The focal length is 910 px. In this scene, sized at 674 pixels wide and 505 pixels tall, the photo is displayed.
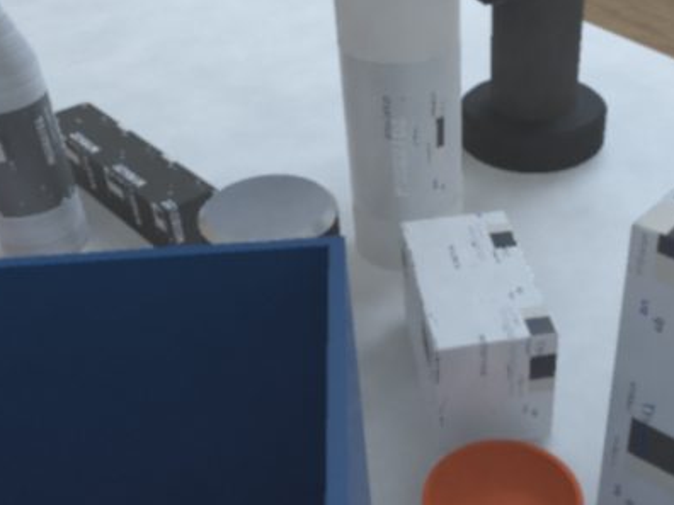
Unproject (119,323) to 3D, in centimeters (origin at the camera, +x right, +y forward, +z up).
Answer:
(-8.5, 37.0, -2.8)

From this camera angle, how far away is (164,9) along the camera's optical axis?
3.537 feet

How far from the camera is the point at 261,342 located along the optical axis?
14.79 inches

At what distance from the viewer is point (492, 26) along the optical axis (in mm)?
698

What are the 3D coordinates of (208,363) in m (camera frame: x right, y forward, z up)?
(-0.052, 0.382, -0.046)

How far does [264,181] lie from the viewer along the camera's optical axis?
0.51 metres

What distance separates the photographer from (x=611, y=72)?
85.8 centimetres

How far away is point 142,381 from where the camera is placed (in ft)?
1.27

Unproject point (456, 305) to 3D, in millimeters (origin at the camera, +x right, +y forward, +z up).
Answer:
(62, 467, -27)

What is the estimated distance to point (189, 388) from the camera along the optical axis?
0.39 m

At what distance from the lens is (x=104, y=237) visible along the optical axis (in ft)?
2.25

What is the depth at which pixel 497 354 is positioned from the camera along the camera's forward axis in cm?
44.5
